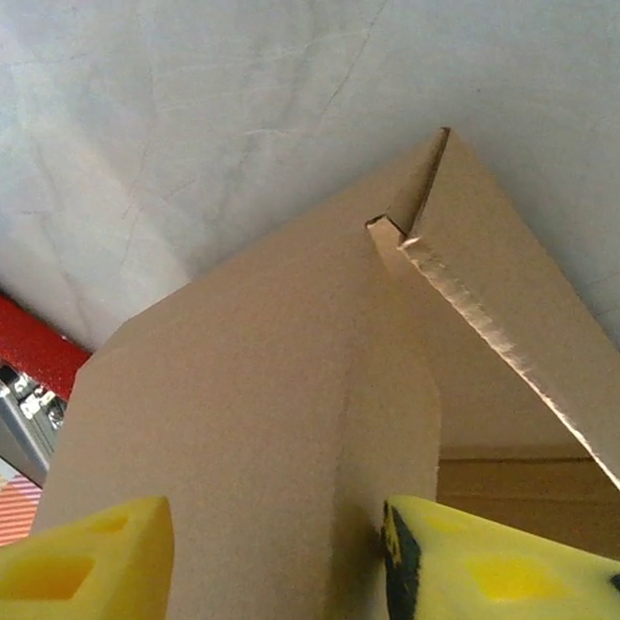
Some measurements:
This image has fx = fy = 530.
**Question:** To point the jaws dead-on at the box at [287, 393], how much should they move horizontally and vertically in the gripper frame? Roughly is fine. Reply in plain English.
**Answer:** The end effector points straight at the box at [287, 393] after shifting 3 millimetres right and 7 millimetres up.

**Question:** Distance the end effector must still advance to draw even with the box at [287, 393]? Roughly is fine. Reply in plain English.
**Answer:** The gripper's remaining advance to be level with the box at [287, 393] is 31 millimetres.

